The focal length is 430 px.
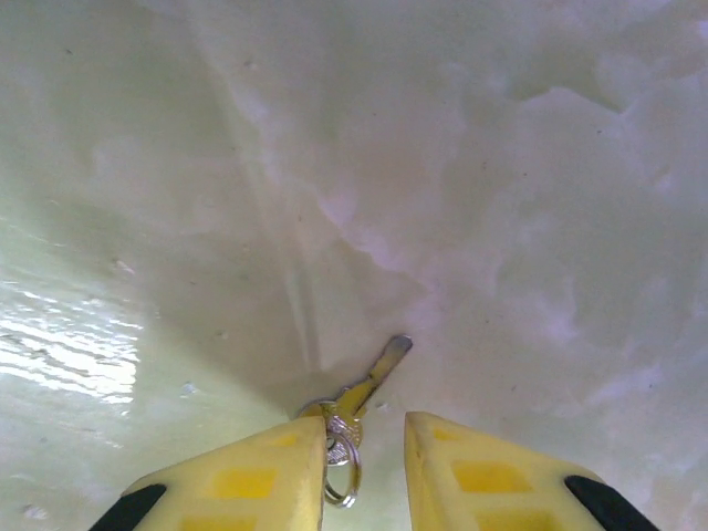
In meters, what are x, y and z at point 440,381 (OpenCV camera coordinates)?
(0.020, 0.027, 0.102)

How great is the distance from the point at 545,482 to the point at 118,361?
0.079 m

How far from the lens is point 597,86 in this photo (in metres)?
0.098

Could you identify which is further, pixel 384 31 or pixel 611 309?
pixel 611 309

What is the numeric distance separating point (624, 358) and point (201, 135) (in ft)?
0.380

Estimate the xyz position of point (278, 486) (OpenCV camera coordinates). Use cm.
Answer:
(-1.2, 3.3, 6.4)

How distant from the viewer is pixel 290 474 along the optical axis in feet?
0.219

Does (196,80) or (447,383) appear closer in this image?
(196,80)

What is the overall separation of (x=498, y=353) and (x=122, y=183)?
0.293 feet

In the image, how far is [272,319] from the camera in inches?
3.55

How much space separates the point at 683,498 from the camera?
0.126 m

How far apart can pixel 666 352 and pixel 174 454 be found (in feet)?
0.414

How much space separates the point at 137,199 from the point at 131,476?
0.057 meters

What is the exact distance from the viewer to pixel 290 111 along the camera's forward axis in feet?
0.276

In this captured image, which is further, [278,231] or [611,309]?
[611,309]

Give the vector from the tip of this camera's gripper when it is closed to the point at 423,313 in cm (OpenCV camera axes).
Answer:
(1.3, -2.6, 0.5)

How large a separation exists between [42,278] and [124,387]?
0.026 meters

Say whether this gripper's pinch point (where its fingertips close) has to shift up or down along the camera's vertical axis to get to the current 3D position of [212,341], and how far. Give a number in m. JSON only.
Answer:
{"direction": "up", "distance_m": 0.021}

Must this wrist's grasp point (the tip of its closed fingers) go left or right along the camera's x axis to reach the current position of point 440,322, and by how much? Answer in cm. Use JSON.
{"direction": "right", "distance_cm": 1.7}

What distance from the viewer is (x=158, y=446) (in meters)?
0.089

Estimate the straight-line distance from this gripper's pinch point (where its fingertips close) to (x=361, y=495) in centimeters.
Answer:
2.0

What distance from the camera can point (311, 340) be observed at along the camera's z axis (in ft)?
0.305

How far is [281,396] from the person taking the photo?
0.307ft

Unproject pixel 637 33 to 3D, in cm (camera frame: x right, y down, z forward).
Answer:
(6.5, -5.3, 9.8)

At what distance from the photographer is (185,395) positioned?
0.291 feet
